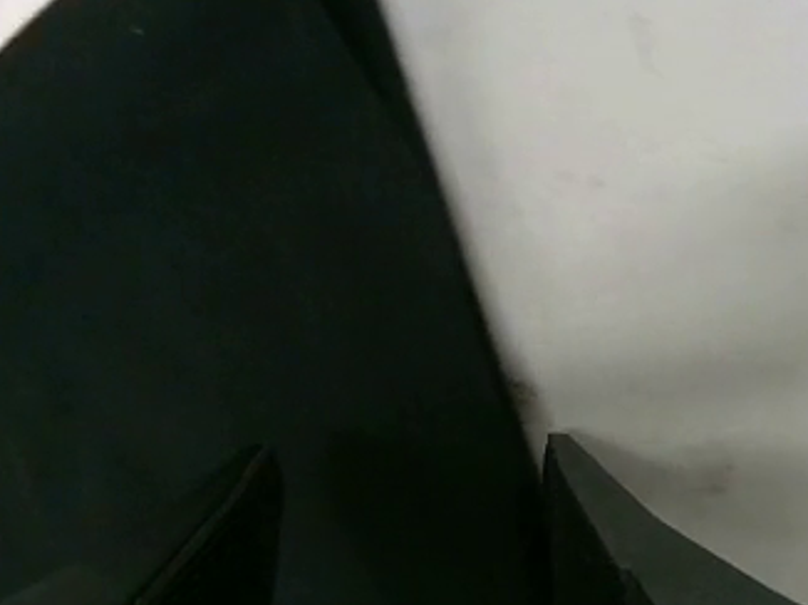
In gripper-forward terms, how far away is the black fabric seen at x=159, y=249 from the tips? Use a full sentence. Projected onto the approach axis, the distance from the fingertips to the black fabric seen at x=159, y=249 comes to 5cm.
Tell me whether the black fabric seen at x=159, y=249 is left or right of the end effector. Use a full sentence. To bring the tool in line with the black fabric seen at x=159, y=249, nudge it left.
